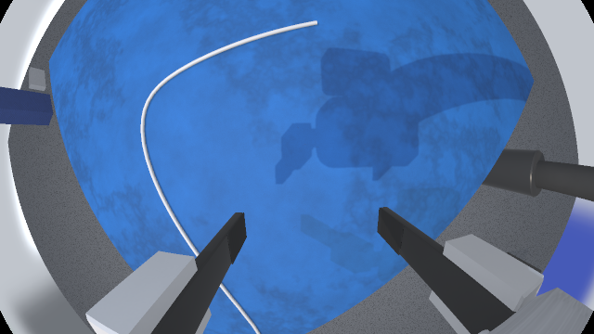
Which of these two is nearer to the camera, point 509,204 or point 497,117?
point 497,117

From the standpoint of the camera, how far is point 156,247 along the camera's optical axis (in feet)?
0.68

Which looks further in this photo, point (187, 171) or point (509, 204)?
point (509, 204)

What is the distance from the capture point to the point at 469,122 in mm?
198

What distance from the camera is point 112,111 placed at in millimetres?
192

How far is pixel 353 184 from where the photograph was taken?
20.3 cm

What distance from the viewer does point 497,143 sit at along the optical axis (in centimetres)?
20.0

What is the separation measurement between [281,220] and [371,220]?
9.6cm

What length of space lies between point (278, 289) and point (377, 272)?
12.0 centimetres

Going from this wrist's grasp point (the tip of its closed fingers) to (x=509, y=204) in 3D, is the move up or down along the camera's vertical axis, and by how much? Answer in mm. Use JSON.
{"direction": "down", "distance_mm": 320}

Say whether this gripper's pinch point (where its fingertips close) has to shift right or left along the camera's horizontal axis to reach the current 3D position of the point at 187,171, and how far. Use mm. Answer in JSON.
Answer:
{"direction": "left", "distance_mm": 128}

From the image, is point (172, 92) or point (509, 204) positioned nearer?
point (172, 92)

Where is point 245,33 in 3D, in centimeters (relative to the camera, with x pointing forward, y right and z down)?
(18.7, -5.6, -14.6)

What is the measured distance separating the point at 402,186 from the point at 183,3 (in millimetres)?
358

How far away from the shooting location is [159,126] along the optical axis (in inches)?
7.69

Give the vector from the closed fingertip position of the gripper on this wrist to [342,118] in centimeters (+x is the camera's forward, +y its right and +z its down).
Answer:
(7.0, 3.4, -8.5)

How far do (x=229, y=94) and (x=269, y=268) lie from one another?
0.19 meters

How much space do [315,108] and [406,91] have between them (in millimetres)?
106

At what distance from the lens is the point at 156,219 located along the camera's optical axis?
20.5cm

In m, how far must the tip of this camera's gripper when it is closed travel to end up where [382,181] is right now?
0.11

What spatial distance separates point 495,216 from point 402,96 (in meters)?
1.99

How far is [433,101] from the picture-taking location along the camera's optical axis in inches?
7.69

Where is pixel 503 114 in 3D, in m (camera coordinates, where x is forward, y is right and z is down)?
(0.196, 0.323, -0.082)

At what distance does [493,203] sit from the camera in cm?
116.8

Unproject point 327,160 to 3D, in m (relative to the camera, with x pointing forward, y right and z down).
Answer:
(0.200, 0.030, -0.007)
